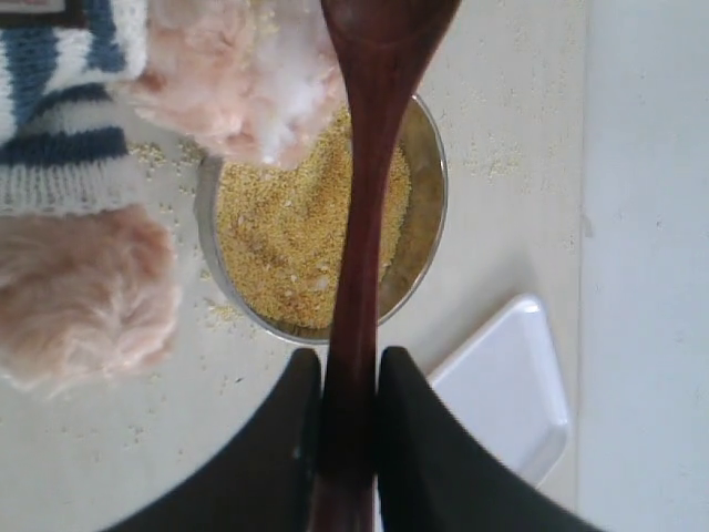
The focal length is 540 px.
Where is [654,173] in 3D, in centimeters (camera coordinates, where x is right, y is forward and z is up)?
(24.2, 44.1, 5.6)

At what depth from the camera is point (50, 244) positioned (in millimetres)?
127

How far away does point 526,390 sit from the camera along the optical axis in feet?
1.62

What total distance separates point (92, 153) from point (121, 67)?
0.074 ft

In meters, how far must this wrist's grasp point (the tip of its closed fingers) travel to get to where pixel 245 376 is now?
0.21

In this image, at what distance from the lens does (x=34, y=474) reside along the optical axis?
260 mm

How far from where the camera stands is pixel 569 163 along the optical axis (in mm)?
477

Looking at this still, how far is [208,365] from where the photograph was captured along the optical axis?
0.30 metres

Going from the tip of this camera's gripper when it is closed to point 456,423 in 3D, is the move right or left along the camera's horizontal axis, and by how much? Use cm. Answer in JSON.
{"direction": "right", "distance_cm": 1.7}

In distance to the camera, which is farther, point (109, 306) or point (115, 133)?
point (115, 133)

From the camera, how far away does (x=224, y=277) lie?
22.7 cm

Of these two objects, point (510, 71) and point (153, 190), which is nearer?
point (153, 190)

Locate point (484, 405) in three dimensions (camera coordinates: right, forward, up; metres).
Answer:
(0.112, 0.460, -0.135)

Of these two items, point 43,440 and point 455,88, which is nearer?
point 43,440

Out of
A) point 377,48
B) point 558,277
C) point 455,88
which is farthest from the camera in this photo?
point 558,277

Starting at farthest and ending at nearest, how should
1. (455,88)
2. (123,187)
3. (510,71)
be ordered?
1. (510,71)
2. (455,88)
3. (123,187)

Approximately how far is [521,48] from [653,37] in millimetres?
100

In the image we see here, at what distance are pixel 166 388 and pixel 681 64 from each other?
415mm

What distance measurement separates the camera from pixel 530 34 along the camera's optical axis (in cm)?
41.8

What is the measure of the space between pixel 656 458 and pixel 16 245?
55.1cm

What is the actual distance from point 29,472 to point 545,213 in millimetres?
403

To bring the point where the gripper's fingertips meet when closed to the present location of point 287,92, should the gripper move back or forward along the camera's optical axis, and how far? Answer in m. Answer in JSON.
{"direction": "forward", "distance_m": 0.039}

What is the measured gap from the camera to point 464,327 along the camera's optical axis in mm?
429

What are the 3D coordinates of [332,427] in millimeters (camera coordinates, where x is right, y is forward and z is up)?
(-3, 100, -33)

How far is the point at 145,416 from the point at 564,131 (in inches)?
15.18

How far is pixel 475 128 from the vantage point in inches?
15.73

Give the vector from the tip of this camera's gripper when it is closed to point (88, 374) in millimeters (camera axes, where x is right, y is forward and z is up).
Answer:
(-62, 10, 1)
